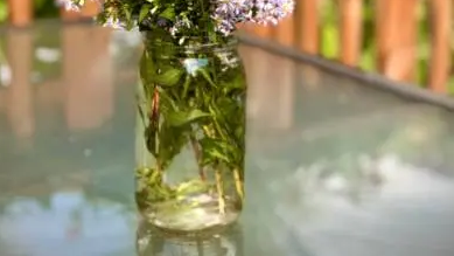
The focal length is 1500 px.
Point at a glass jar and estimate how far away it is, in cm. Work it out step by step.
Location: (190, 133)
Opposite edges: (190, 42), (190, 232)
Apparent size = 232 - 42 = 190 px
True size ≈ 17.2 cm
Distance = focal length × true size / apparent size = 1500 × 17.2 / 190 = 135.8 cm
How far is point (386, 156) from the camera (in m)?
1.657
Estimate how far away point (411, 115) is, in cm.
178.4
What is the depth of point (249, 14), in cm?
134.5
